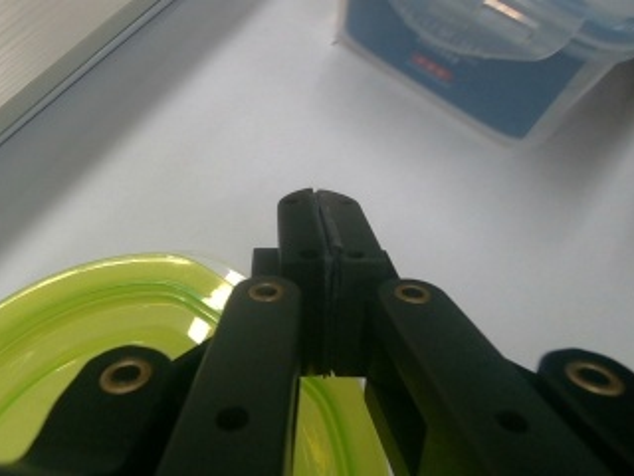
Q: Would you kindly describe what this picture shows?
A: A closed black gripper is held above a white surface, with a shiny yellow-green round object beneath it and a clear plastic container with a blue side at the upper right.
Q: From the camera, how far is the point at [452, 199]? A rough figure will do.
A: 19 cm.
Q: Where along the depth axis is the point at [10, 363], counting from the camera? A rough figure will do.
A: 12 cm.
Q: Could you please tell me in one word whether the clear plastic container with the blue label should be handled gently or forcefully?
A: Gently
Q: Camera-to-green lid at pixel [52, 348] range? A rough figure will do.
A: 13 cm.
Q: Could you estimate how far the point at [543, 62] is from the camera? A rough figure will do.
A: 16 cm.
